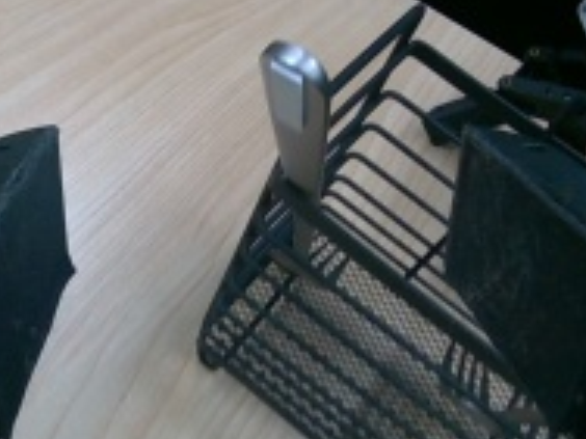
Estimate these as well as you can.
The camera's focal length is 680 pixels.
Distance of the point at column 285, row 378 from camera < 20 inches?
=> Yes
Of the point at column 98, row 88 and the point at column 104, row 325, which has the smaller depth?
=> point at column 104, row 325
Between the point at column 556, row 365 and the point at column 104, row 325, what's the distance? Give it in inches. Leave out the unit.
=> 8.4
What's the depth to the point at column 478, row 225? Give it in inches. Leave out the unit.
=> 4.2
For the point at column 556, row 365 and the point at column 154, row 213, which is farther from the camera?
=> point at column 154, row 213
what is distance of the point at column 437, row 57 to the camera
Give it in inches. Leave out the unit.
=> 8.5
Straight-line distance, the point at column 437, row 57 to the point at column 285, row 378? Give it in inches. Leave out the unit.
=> 5.3
